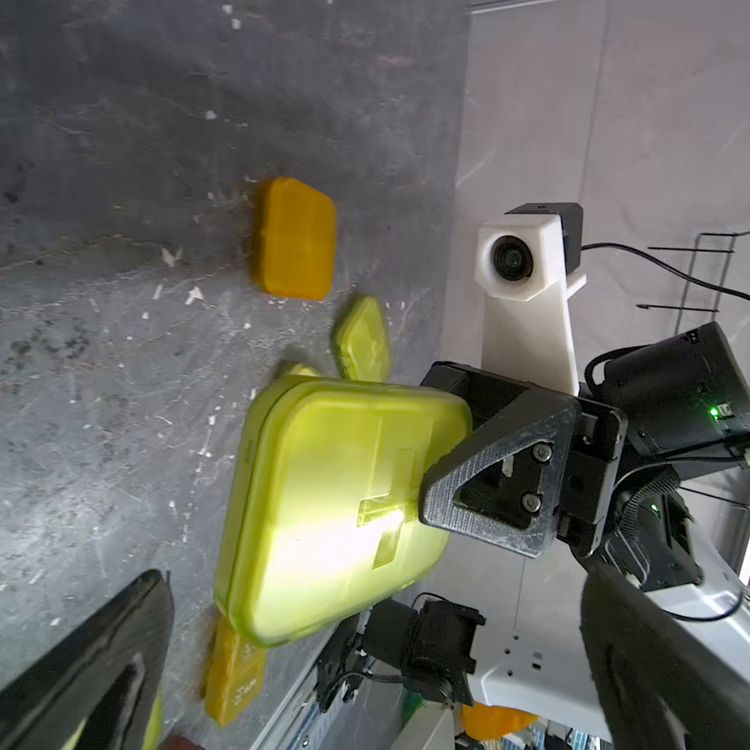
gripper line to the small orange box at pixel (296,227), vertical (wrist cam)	3.6 cm up
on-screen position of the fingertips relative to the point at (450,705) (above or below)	above
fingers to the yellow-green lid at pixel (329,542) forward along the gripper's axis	2.1 cm
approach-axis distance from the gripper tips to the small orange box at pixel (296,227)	21.7 cm
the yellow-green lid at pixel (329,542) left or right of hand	left
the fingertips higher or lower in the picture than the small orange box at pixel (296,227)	lower
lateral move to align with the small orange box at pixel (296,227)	5.1 cm left
